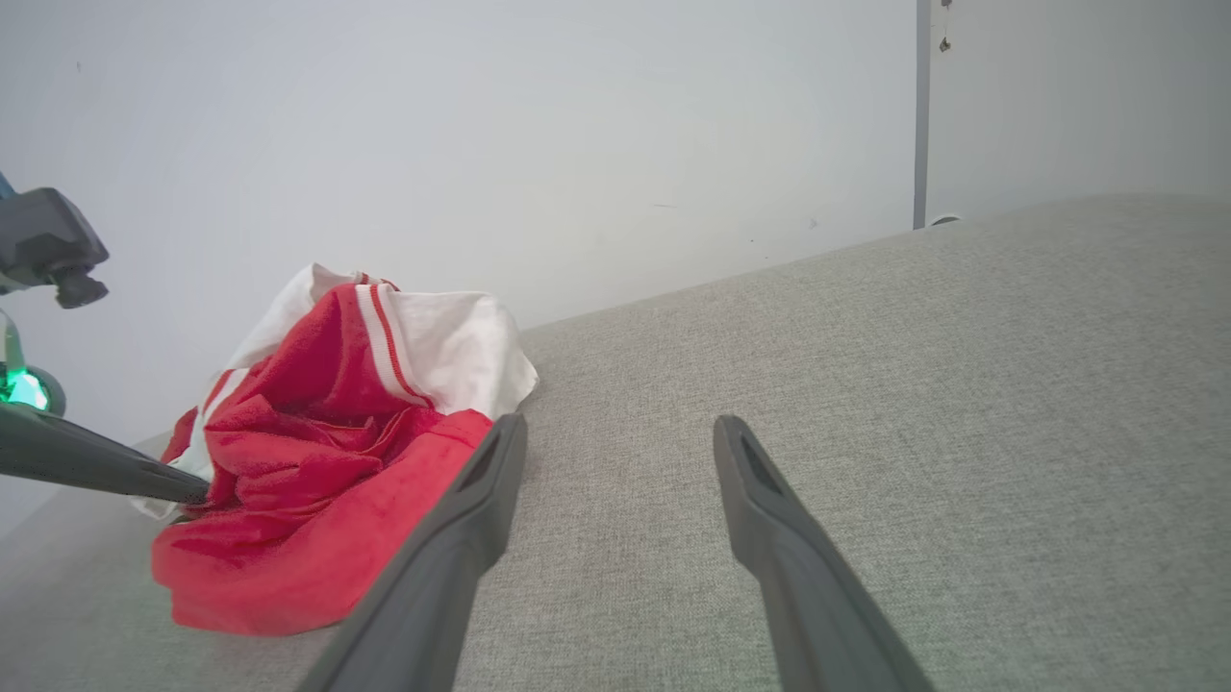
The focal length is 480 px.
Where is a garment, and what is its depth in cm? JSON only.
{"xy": [316, 460], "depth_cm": 21.0}
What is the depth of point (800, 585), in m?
0.070
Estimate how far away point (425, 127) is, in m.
0.480
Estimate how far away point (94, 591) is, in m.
0.277
